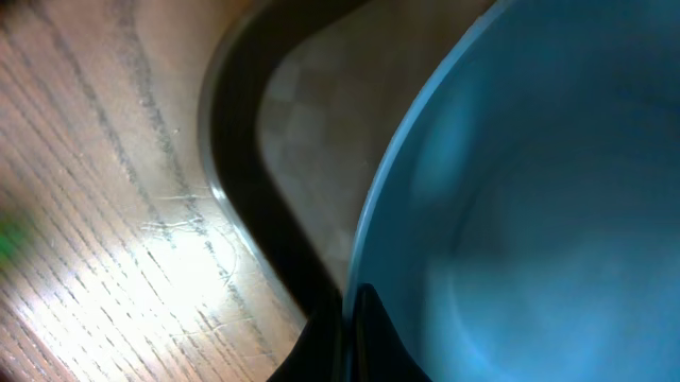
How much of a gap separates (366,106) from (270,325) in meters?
0.092

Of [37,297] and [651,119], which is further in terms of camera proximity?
[37,297]

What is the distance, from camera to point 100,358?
139 mm

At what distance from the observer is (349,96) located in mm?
115

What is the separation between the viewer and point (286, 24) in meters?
0.110

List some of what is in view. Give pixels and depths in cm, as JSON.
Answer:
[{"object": "dish", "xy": [531, 212], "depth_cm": 11.5}]

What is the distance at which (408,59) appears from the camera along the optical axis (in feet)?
0.368

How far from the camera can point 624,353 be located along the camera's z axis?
0.410 ft

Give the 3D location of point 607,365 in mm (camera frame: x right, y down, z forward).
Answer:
(99, 65, 126)

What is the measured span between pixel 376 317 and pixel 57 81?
0.129 meters

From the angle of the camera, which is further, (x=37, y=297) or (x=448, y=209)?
(x=37, y=297)

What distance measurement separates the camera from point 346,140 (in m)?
0.119

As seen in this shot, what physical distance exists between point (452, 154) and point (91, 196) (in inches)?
4.96

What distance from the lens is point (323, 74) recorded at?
11.4cm

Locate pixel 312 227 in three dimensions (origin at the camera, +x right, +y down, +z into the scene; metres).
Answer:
(-0.009, 0.014, 0.126)

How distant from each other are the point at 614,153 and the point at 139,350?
0.189 metres

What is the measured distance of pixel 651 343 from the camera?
0.124 meters
